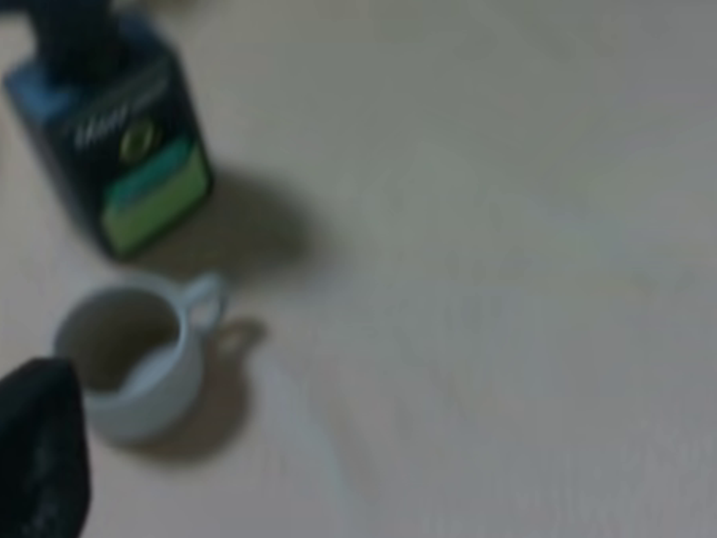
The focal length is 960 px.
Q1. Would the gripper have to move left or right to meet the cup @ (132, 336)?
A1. left

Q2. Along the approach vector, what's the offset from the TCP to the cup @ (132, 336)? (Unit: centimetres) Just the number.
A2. 26.3

